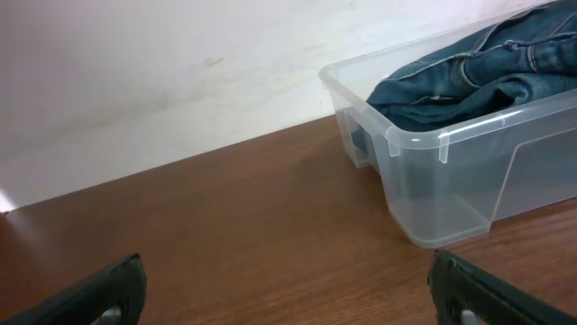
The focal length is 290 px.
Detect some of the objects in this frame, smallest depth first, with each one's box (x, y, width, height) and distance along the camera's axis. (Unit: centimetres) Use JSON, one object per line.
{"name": "blue denim jeans", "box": [367, 0, 210, 132], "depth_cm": 21.1}
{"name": "clear plastic bin", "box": [319, 13, 258, 234], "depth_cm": 24.1}

